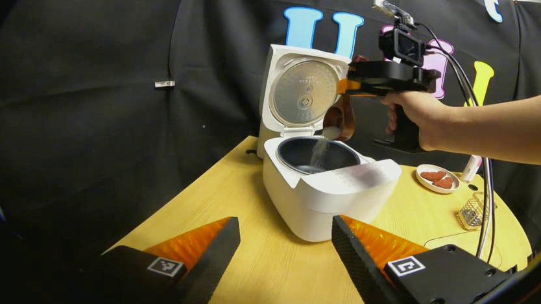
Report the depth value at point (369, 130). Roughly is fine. 799 millimeters or so.
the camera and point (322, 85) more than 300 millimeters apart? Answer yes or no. yes
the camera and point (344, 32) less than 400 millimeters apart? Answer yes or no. no
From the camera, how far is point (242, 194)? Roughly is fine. Roughly 543 millimeters.
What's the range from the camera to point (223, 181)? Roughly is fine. Around 591 millimeters.
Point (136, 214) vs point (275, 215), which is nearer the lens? Point (275, 215), it seems.
